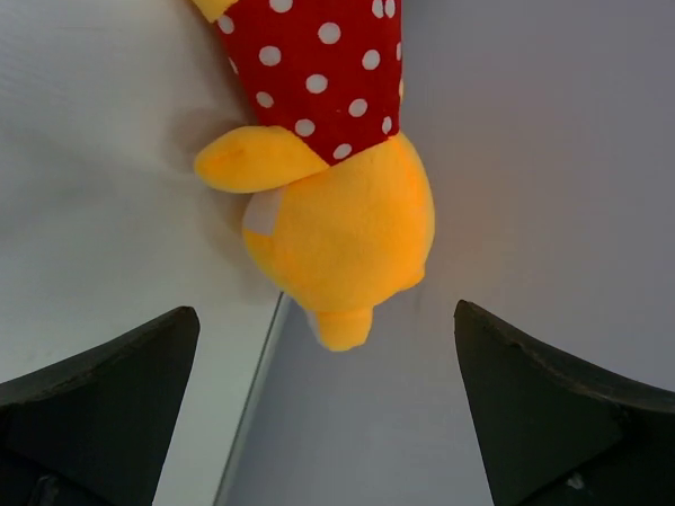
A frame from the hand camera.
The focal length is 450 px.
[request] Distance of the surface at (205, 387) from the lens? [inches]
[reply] 10.8
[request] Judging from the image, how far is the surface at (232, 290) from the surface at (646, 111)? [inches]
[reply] 9.8
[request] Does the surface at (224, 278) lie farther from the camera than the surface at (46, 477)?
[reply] yes
